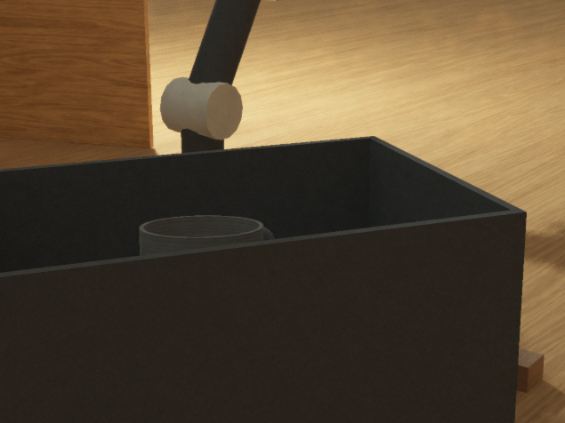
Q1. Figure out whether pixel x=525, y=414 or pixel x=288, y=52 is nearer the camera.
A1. pixel x=525, y=414

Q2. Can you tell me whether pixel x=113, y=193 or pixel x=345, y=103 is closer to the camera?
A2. pixel x=113, y=193

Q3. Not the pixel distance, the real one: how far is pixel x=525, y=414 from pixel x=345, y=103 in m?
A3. 1.39

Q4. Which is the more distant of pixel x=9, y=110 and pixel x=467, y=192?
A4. pixel x=9, y=110

